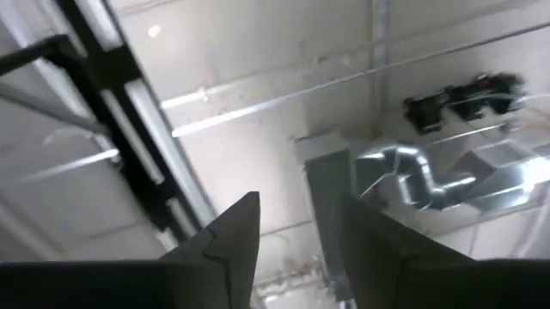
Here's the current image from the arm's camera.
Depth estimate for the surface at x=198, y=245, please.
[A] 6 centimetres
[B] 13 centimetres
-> A
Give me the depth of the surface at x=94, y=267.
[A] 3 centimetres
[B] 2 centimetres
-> A
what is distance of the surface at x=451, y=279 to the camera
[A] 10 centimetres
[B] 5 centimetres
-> B
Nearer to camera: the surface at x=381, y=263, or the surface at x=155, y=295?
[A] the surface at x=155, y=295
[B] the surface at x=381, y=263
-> A
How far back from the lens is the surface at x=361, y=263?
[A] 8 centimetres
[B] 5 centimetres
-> A
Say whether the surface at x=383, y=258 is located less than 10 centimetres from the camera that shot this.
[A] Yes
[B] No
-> A
